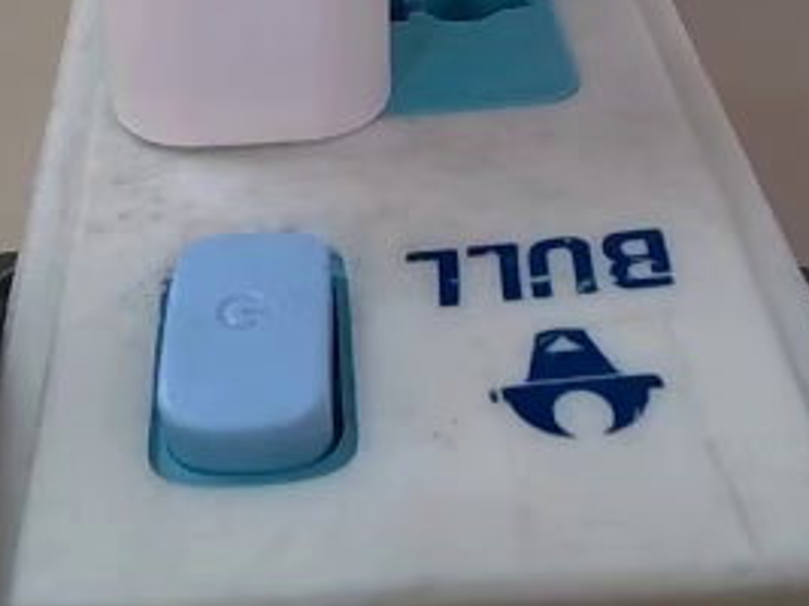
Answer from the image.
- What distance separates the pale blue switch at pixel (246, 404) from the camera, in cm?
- 7.0 cm.
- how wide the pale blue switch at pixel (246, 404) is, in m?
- 0.010 m.
